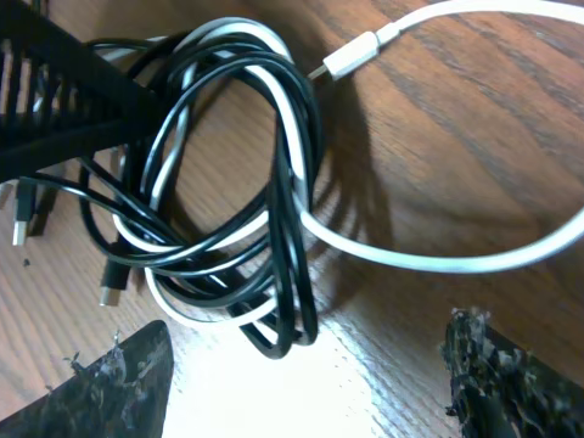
[request] depth from camera for the spot at (257, 125)
Reply in plain English.
[reply] 14.5 centimetres, roughly.
[request] I want the one farther from the camera, the spot at (406, 144) or the spot at (197, 338). Reply in plain English.
[reply] The spot at (197, 338), it's more distant.
[request] Is it the spot at (301, 278) or the spot at (263, 198) that's farther from the camera? Reply in plain English.
[reply] The spot at (263, 198).
